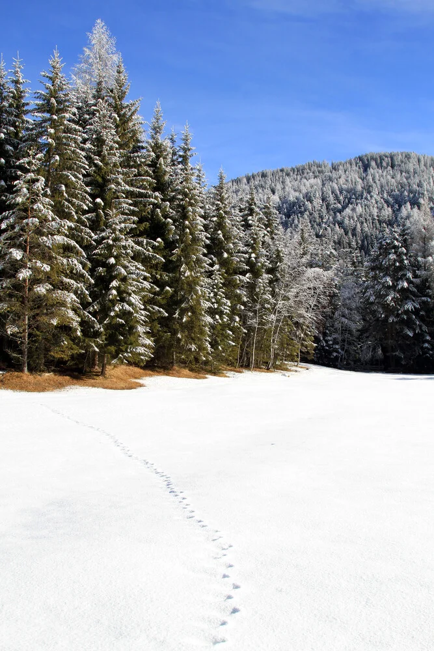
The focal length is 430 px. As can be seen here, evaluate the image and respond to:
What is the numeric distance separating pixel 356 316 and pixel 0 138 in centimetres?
4243

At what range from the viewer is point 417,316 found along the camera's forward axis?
43125 millimetres

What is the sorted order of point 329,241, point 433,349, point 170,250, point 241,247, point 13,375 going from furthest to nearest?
point 329,241
point 433,349
point 241,247
point 170,250
point 13,375

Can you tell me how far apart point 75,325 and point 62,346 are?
1.17m

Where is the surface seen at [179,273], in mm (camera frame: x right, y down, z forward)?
(-2274, -3156, 26094)

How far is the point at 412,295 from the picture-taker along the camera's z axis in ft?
144

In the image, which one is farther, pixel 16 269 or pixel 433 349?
pixel 433 349

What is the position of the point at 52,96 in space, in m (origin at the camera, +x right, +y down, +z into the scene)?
(-7.75, -10.80, 20.39)

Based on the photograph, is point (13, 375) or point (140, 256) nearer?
point (13, 375)

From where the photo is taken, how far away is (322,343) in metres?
54.1

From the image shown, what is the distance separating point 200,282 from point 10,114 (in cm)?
1303

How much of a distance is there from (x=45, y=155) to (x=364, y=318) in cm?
4156

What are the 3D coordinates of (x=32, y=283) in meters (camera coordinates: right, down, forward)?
(-8.20, -1.86, 19.20)

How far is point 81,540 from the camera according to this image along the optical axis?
4223 millimetres

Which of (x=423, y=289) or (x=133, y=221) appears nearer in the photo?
(x=133, y=221)

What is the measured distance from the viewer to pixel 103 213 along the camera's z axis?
22750mm

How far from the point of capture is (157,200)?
26.0 metres

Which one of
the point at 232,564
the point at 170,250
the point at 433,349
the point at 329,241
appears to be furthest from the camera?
the point at 329,241

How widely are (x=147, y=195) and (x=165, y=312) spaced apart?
720cm

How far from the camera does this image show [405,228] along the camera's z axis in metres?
44.9

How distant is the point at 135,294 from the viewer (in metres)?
22.2

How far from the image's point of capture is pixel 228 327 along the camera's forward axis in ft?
103

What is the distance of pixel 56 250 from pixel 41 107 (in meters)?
7.04
